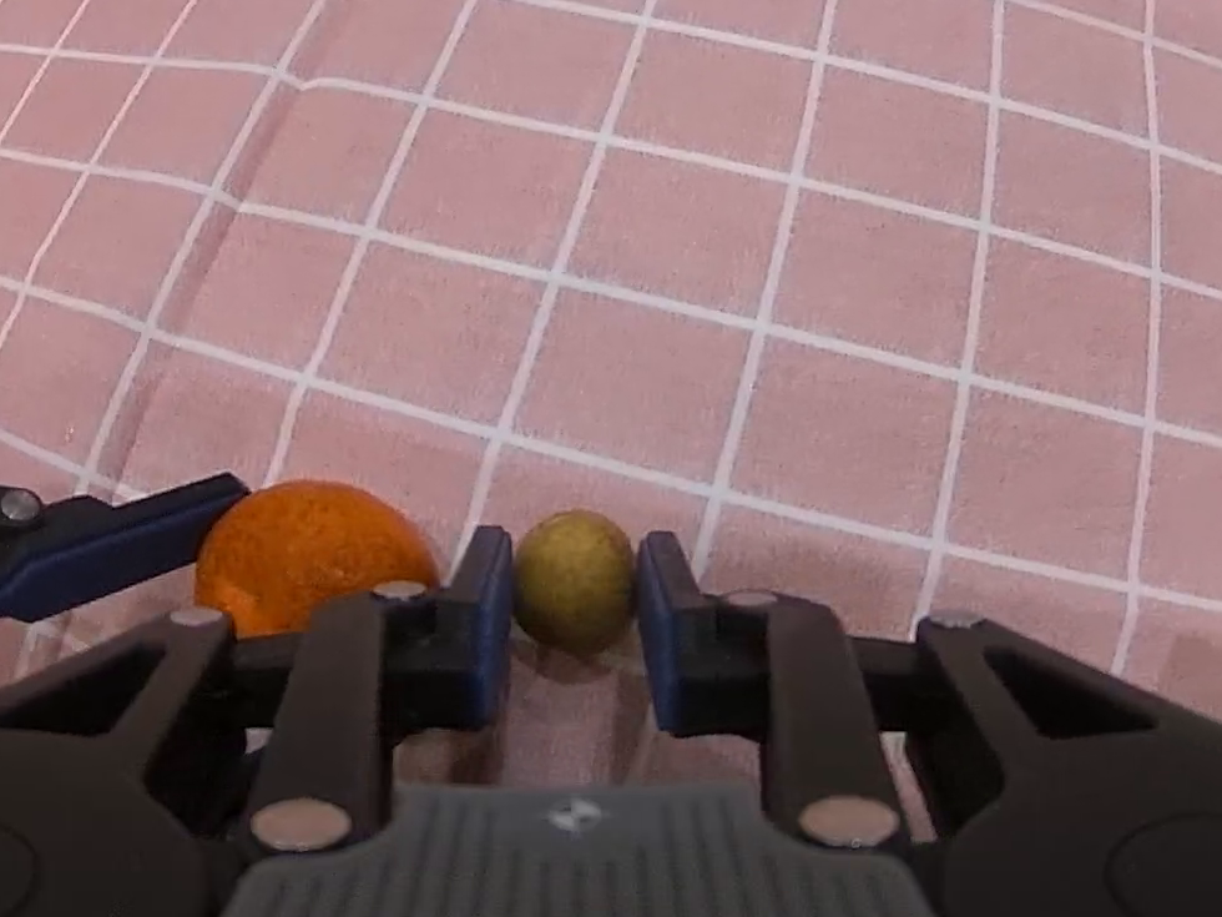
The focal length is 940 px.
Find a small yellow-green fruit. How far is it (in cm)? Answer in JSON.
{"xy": [574, 577], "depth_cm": 14.6}
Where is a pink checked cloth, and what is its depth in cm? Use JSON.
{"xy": [717, 55], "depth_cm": 22.9}
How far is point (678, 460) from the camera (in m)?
0.191
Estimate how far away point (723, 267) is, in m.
0.207
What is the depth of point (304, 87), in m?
0.238
